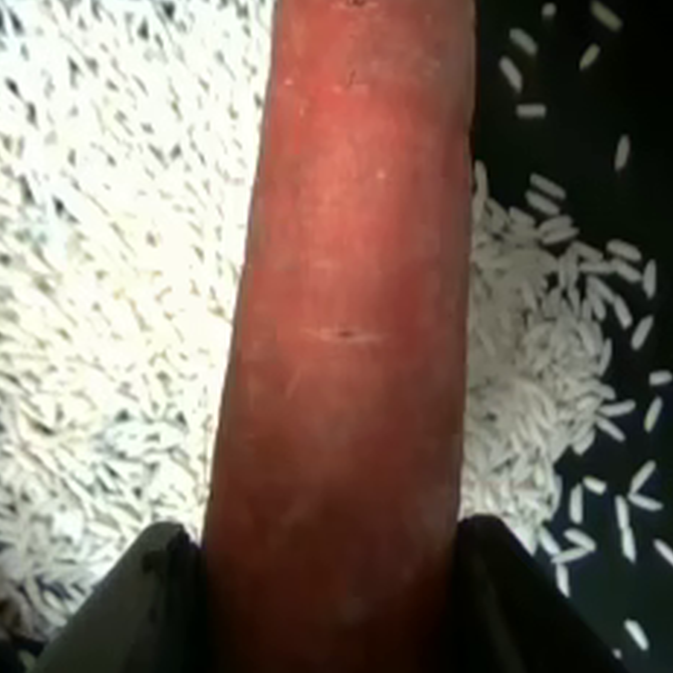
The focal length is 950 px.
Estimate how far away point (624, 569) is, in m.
0.178
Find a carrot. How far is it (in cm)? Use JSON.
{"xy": [336, 482], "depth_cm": 7.9}
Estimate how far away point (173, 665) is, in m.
0.074
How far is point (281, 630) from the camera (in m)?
0.077
